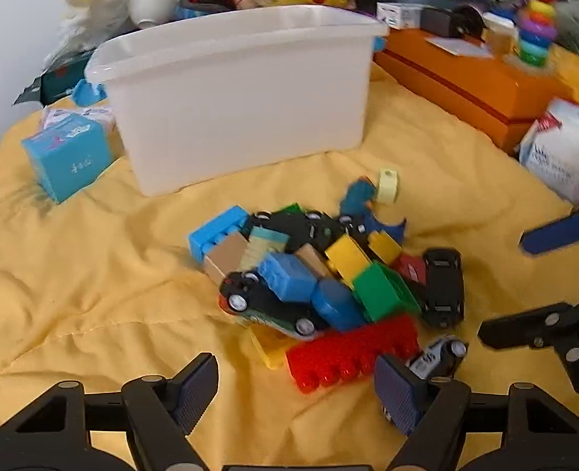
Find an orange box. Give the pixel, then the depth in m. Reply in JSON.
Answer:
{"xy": [475, 80], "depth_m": 0.418}

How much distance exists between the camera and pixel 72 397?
3.06 inches

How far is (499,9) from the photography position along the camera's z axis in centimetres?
48.2

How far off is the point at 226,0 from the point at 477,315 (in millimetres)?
732

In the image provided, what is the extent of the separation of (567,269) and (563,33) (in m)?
0.378

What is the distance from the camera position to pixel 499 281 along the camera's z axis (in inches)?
10.10

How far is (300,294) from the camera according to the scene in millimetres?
214

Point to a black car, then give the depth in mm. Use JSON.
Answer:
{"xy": [443, 284], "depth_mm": 248}

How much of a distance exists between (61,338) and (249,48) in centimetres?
26.9

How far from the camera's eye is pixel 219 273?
0.823ft

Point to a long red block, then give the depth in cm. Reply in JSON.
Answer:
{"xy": [352, 355], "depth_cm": 19.8}

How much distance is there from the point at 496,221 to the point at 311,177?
17.8 cm

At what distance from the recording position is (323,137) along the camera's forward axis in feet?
1.266

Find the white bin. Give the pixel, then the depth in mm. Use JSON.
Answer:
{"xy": [239, 97], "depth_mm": 322}

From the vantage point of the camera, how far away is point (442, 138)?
0.417 metres

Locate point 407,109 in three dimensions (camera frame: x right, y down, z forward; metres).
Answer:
(0.158, -0.173, 0.479)

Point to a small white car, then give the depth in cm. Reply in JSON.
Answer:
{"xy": [438, 355], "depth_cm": 19.3}

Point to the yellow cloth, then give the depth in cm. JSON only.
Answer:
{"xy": [67, 279], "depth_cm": 27.2}

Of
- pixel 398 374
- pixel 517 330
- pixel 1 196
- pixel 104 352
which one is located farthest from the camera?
pixel 1 196

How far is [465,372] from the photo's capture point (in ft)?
0.681

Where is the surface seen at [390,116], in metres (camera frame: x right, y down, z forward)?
(0.128, -0.154, 0.461)

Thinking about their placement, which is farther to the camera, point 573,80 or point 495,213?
point 573,80

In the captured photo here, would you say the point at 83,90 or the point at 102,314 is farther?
the point at 83,90
